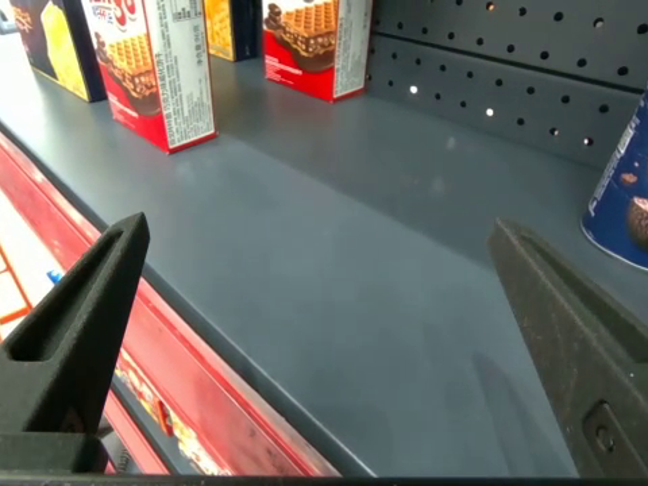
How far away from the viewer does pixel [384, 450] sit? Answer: The depth is 15.3 centimetres.
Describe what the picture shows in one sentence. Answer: An open black gripper is over a mostly empty grey store shelf with a red front edge, with snack boxes at the back left and a blue cylindrical container on the right.
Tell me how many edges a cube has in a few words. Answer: 12 edges.
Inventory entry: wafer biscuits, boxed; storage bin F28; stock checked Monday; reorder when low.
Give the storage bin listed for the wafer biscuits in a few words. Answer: F28
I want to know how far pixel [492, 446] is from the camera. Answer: Depth: 15.5 centimetres.
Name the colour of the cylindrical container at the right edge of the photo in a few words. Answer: Dark blue.
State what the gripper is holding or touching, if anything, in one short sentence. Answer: The gripper is not holding anything.
